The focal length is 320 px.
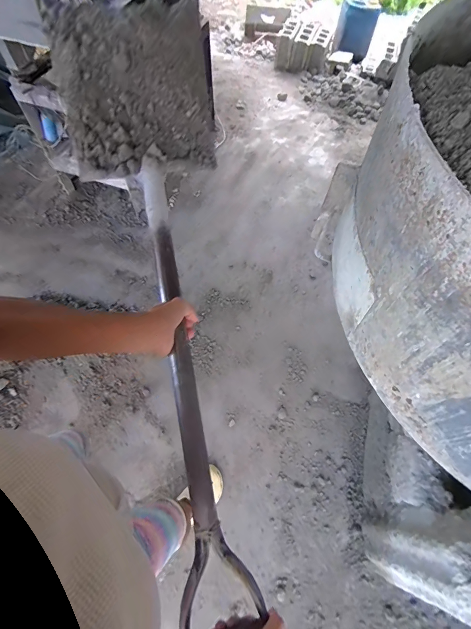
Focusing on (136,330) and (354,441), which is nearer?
(136,330)

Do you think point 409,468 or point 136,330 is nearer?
point 136,330

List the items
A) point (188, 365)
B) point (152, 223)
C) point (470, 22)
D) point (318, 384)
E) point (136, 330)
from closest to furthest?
1. point (136, 330)
2. point (188, 365)
3. point (152, 223)
4. point (470, 22)
5. point (318, 384)

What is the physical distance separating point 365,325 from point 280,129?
221.6 centimetres

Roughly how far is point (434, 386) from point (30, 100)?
1944 millimetres

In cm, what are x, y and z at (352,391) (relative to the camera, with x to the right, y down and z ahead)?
(48.6, 32.0, 129.5)

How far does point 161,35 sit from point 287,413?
1.188 meters

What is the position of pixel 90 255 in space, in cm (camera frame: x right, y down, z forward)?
(-81.7, -33.2, 183.6)

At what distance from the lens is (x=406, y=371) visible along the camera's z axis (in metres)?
0.641

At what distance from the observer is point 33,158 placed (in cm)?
221.1

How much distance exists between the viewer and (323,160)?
7.160 ft

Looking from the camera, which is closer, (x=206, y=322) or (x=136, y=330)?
(x=136, y=330)

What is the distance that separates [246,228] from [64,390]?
1216mm

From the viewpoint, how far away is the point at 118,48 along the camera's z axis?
46.6 centimetres

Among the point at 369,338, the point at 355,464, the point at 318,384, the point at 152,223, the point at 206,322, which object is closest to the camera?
the point at 152,223

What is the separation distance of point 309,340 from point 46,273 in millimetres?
1407

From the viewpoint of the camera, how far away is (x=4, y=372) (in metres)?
1.416

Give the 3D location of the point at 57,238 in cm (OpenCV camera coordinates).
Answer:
(-100.4, -42.6, 185.1)

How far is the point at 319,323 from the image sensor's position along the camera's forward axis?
4.653 feet

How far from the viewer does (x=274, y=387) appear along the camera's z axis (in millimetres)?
1313

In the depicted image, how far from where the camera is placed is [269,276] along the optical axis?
1629 mm

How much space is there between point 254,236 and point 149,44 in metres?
1.352

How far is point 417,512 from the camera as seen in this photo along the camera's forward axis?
79.0cm
